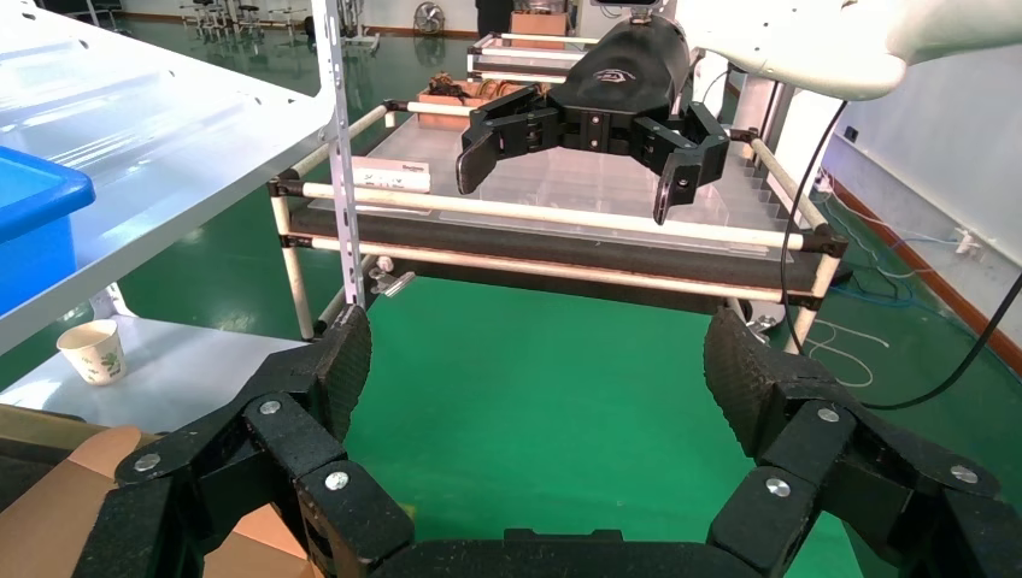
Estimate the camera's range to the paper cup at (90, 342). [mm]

729mm

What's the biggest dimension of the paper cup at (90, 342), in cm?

9.0cm

